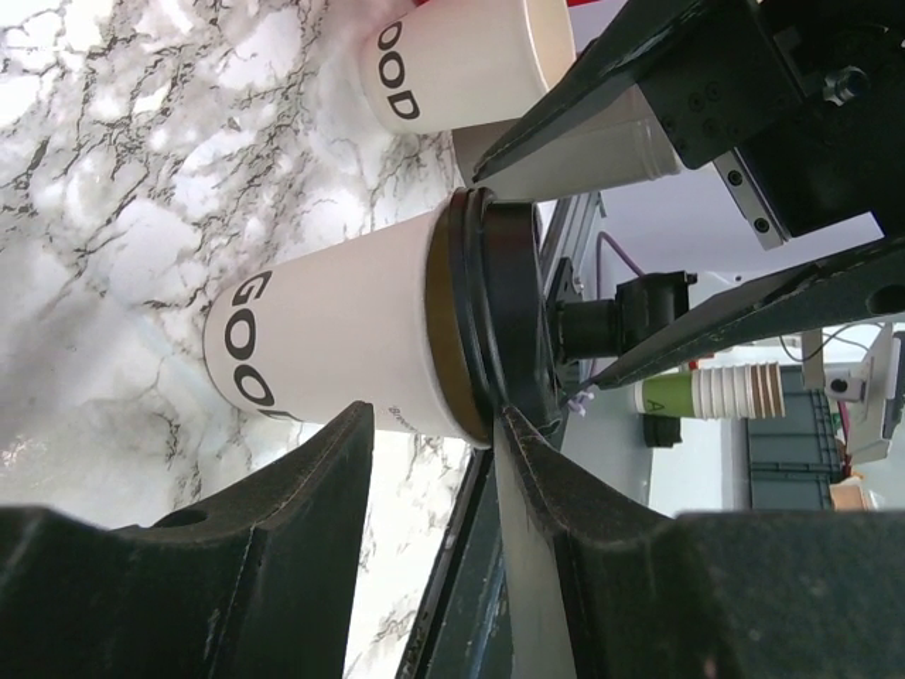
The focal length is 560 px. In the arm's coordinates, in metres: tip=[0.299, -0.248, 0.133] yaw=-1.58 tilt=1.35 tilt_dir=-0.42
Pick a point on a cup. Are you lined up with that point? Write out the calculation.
Cup: pixel (454, 64)
Where the gripper would land if lowered straight down: (165, 433)
Error right in the picture ≈ 0.095 m
Error up in the picture ≈ 0.201 m
Picture right, in the arm's axes = (cos(yaw), sin(yaw)) = (cos(-1.58), sin(-1.58)) = (-0.009, -1.000)
Picture up, in the arm's axes = (-sin(yaw), cos(yaw)) = (1.000, -0.009)
Move = error right × picture right + error up × picture up = 0.095 × (-0.009, -1.000) + 0.201 × (1.000, -0.009) = (0.200, -0.097) m
New position = tip + move = (0.299, -0.248) + (0.200, -0.097) = (0.499, -0.345) m
Length of the move = √(0.200² + (-0.097)²) = 0.222 m
Lined up (within 0.02 m)? 0.222 ≥ 0.02, so no
